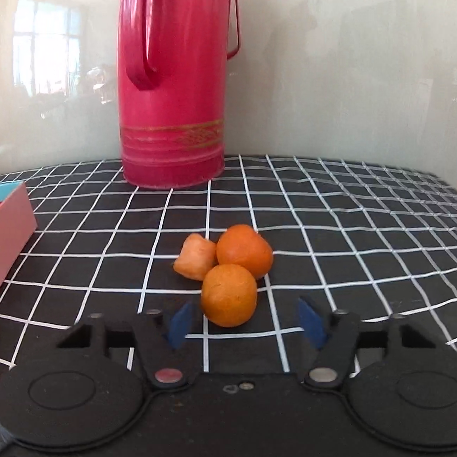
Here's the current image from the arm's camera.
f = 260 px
> If you pan a magnifier upward starting at the photo's bottom edge, which of the red flask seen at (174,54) or the tangerine seen at (229,292) does it pass over first?
The tangerine
> Would the tangerine seen at (229,292) need a longer hook than the red flask to pull it in to the camera?
No
> If you spun the picture half a turn, which of the red flask or the tangerine seen at (229,292) would sit lower in the frame?
The red flask
